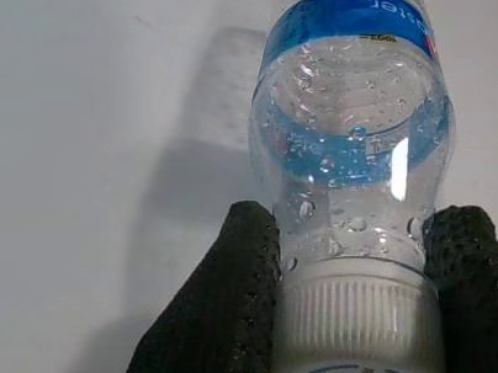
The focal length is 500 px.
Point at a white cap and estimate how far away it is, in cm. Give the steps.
Pixel: (358, 320)
Edge pixels: (275, 331), (441, 339)
Size in pixels = sqrt((441 - 275)^2 + (339 - 331)^2) = 166 px
Physical size ≈ 2.7 cm
Distance from the camera = focal length * physical size / size in pixels = 500 * 2.7 / 166 = 8.1 cm
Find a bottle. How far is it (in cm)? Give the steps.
Pixel: (353, 111)
Edge pixels: (254, 165), (444, 165)
Size in pixels = 444 - 254 = 190 px
Physical size ≈ 4.4 cm
Distance from the camera = focal length * physical size / size in pixels = 500 * 4.4 / 190 = 11.6 cm
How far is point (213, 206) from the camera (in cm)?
15.3
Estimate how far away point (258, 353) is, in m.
0.072
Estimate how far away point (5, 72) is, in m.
0.150
